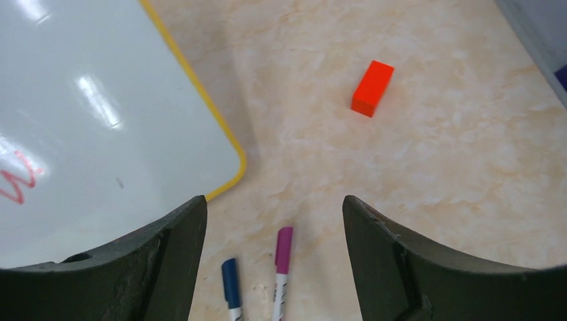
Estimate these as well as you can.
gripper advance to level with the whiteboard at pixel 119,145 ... 8.1 cm
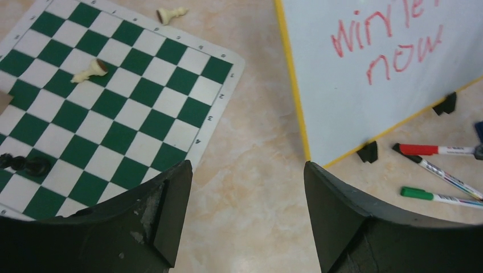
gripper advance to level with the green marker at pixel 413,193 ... 7.2 cm
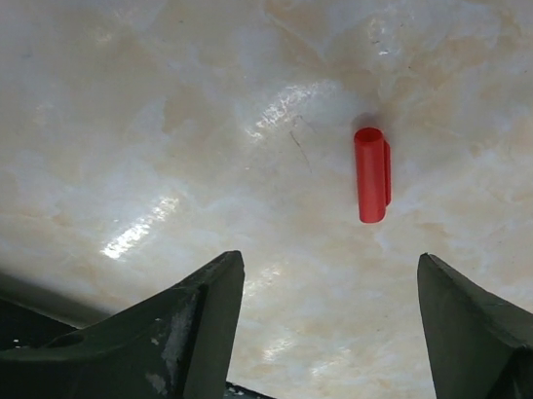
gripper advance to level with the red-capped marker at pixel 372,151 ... 3.6 cm
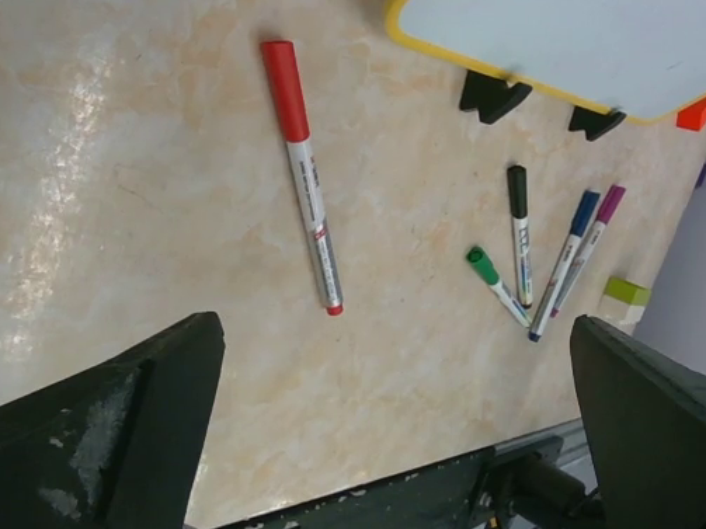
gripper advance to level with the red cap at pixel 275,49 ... 12.5 cm
